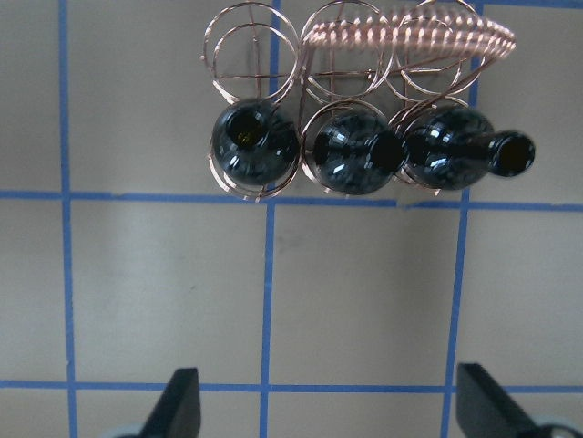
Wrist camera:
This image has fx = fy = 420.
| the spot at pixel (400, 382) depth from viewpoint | 21.4 inches |
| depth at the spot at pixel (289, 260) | 20.5 inches |
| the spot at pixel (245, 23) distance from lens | 19.0 inches |
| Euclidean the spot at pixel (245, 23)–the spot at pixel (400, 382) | 18.9 inches |
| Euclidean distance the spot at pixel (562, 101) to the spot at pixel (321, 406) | 19.0 inches |
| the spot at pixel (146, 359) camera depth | 20.9 inches |
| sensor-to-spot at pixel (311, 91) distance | 19.4 inches |
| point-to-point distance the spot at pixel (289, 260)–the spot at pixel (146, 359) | 8.7 inches |
